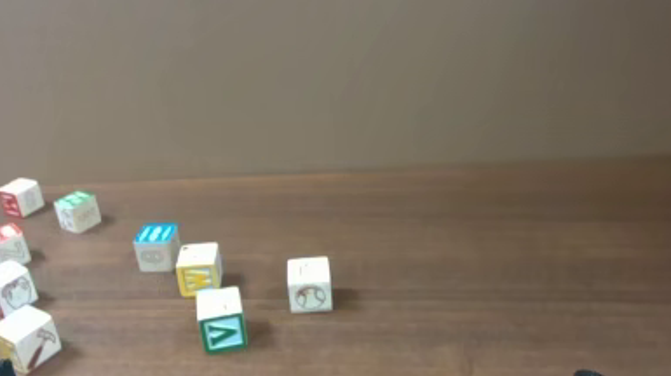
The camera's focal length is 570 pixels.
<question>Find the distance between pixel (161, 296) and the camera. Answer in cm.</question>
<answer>roughly 43.0 cm</answer>
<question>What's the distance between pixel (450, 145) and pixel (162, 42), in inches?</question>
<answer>roughly 12.6 in</answer>
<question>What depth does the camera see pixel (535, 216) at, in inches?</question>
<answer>roughly 20.1 in</answer>
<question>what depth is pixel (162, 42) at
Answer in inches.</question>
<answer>roughly 22.5 in</answer>
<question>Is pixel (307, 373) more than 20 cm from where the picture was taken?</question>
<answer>yes</answer>
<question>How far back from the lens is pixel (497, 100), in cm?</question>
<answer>roughly 59.4 cm</answer>
